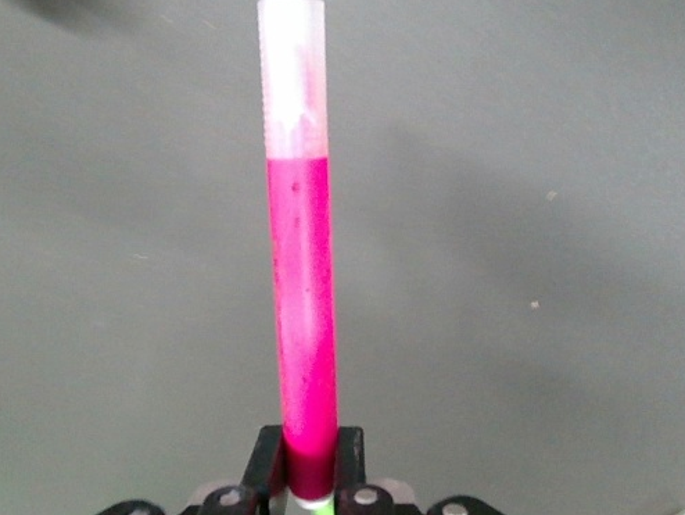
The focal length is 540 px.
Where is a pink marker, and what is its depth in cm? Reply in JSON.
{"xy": [291, 18], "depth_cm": 11.7}
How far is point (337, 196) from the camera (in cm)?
33.9
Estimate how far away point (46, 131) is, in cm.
35.3
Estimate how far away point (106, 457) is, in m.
0.46
